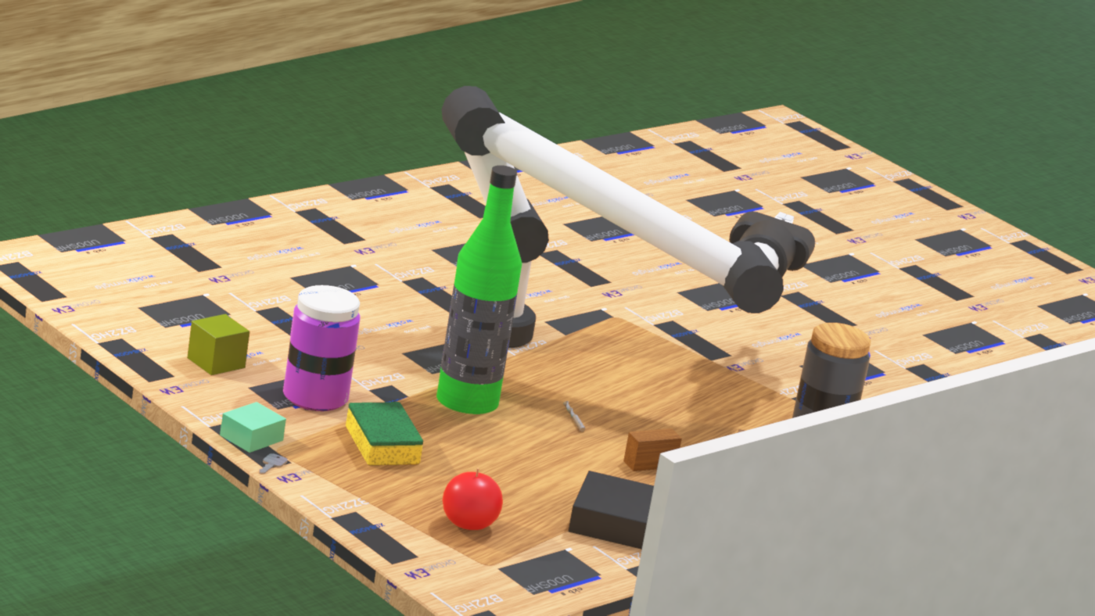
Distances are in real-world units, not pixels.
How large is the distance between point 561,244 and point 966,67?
330.6 cm

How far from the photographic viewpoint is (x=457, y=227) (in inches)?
168.00

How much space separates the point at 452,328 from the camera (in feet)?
12.243

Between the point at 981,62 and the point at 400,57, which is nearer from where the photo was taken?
the point at 400,57

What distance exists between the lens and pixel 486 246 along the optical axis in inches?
144.97

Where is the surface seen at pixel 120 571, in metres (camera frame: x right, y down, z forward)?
(-0.635, 0.393, 4.689)

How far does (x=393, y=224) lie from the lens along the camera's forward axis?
13.914 ft

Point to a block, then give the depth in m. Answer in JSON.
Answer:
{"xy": [649, 448], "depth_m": 3.683}

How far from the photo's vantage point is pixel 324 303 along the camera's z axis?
3.663 meters

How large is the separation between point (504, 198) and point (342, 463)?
0.364 metres

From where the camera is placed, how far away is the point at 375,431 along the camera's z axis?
11.838 feet

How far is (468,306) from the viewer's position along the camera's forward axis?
12.155 ft

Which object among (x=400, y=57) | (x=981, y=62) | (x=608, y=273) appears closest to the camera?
(x=608, y=273)

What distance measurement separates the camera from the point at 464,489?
3.466 m

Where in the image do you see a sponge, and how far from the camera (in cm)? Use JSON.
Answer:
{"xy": [384, 433], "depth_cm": 360.8}

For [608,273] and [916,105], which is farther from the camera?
[916,105]

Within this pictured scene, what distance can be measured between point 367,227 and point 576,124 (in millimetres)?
2477

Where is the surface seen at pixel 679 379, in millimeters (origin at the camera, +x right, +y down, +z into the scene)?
(165, 89, 3936)

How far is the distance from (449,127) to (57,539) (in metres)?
1.246
